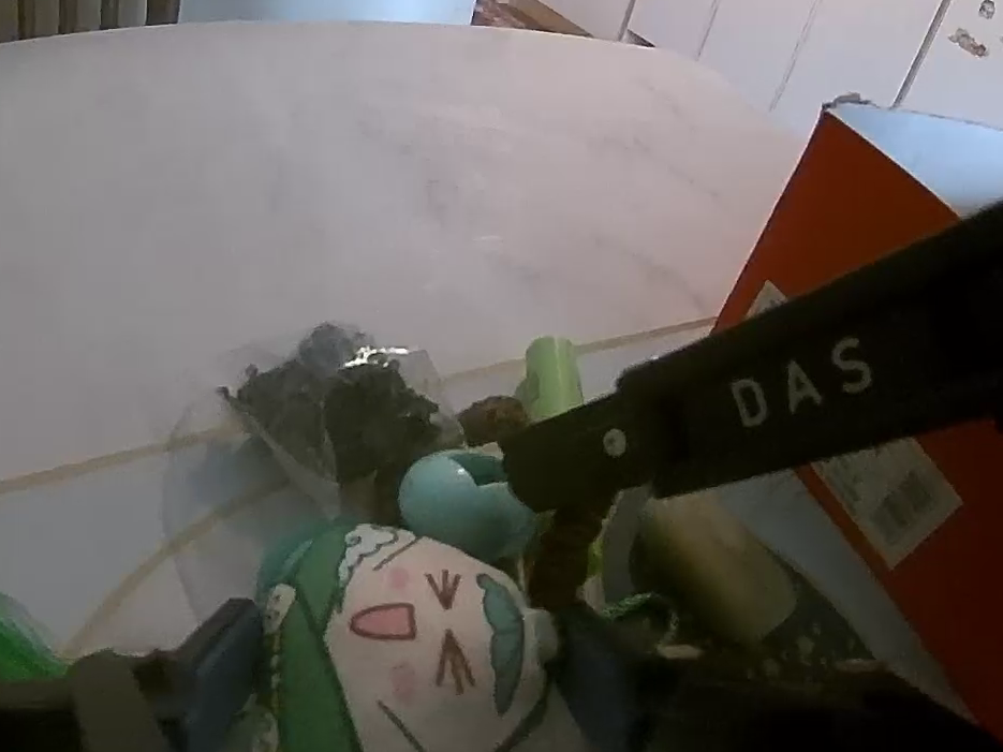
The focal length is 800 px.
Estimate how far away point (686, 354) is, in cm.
9.9
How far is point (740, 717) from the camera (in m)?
0.086
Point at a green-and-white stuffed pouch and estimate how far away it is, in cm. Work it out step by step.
Pixel: (403, 649)
Opposite edges: (269, 676), (547, 694)
Apparent size = sqrt((547 - 269)^2 + (694 - 676)^2) = 279 px
Physical size ≈ 4.8 cm
Depth = focal length * physical size / apparent size = 800 * 4.8 / 279 = 13.8 cm
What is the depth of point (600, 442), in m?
0.120
